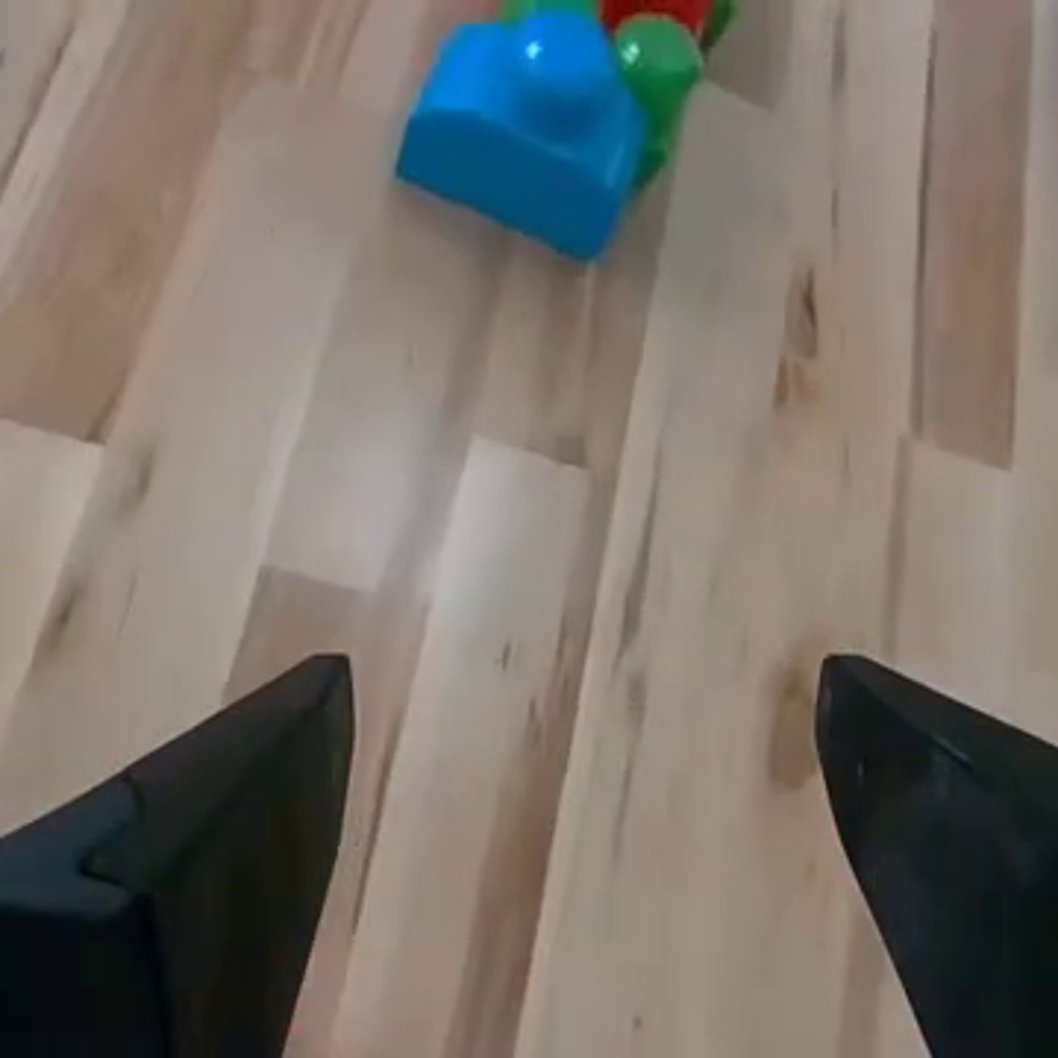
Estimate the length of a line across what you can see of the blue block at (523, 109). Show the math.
Physical size ≈ 5.9 cm
Endpoints: (432, 68), (635, 161)
Size in the image = √((635 − 432)² + (161 − 68)²) = 223 px
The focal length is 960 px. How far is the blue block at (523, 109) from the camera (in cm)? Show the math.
Distance = focal length × physical size / size in the image = 960 × 5.9 / 223 = 25.4 cm
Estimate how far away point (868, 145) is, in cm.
32.4
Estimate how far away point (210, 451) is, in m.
0.24
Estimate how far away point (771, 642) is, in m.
0.27
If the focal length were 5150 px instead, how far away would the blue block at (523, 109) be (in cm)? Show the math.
Distance = focal length × physical size / size in the image = 5150 × 5.9 / 223 = 136.3 cm
